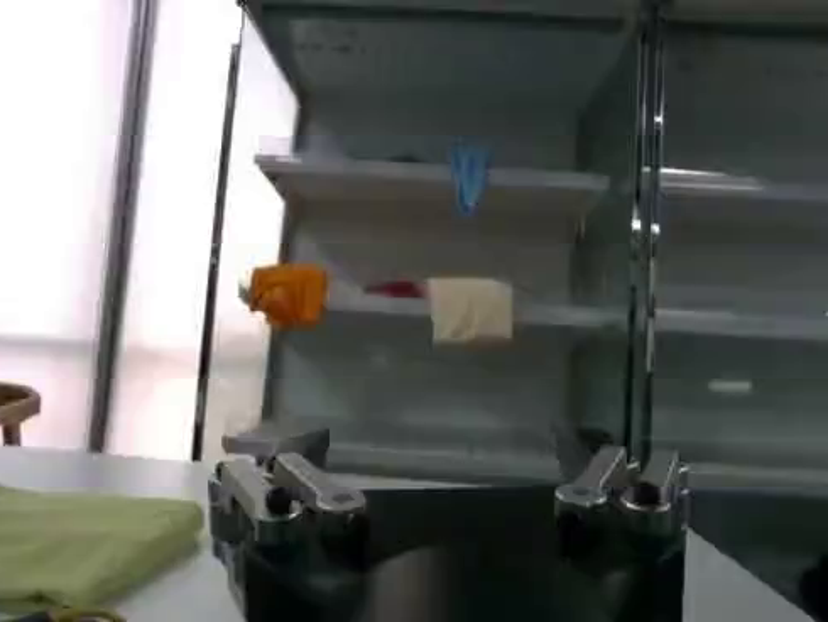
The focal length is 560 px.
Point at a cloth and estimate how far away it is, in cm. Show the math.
Pixel: (470, 301)
Endpoints: (431, 310), (512, 310)
Span in pixels = 512 - 431 = 81 px
Actual span ≈ 19.2 cm
Distance = focal length * actual span / span in pixels = 560 * 19.2 / 81 = 132.7 cm
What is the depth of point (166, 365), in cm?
198.2
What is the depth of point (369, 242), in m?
1.753
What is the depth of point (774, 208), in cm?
141.7
